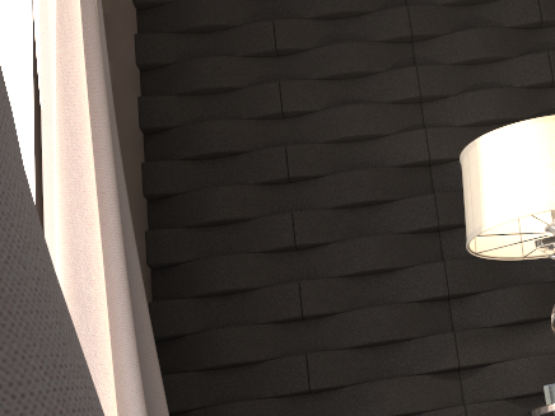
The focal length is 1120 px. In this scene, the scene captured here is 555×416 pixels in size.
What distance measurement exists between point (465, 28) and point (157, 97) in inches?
36.2

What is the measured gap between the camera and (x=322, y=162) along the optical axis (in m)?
3.26

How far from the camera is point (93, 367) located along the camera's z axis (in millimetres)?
2359

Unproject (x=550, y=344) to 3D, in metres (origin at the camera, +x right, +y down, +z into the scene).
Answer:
(0.74, 0.38, 3.05)

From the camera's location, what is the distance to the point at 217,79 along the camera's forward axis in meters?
3.35

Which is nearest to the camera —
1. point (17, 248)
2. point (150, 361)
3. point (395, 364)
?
point (17, 248)

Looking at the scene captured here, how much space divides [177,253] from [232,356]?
0.33m

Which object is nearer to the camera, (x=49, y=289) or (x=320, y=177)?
(x=49, y=289)

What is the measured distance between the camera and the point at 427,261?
3162mm

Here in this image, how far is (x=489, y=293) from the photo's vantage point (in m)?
3.09

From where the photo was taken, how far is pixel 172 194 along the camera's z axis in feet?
10.8

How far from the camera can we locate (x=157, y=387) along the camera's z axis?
2841mm

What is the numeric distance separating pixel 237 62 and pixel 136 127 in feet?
1.13

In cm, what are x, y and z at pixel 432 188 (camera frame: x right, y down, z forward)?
(44, -5, 323)

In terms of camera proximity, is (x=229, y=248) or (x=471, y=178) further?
(x=229, y=248)

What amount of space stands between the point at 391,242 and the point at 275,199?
1.17 ft

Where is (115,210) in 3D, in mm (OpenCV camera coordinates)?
(-336, 2, 2556)

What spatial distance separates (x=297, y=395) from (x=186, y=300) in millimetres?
395

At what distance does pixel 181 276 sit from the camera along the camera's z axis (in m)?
3.22

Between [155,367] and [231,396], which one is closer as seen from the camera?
[155,367]

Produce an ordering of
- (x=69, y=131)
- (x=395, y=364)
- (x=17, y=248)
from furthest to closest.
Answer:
(x=395, y=364) > (x=69, y=131) > (x=17, y=248)

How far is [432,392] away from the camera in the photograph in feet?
10.0

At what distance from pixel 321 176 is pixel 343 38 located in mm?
441
